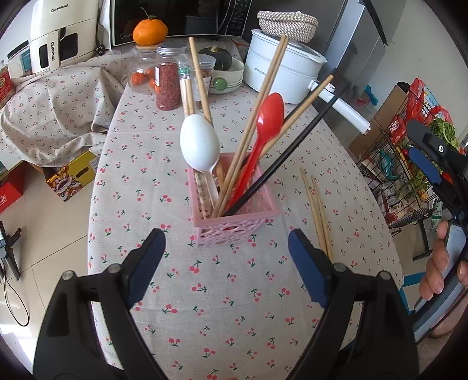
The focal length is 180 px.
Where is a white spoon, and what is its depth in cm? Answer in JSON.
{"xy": [199, 137], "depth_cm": 15.0}
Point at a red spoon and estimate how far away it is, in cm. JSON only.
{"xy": [270, 117], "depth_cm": 15.0}
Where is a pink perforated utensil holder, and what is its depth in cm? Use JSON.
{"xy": [215, 231], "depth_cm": 17.5}
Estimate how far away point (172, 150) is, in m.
0.30
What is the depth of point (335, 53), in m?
0.41
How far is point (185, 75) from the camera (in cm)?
13.4
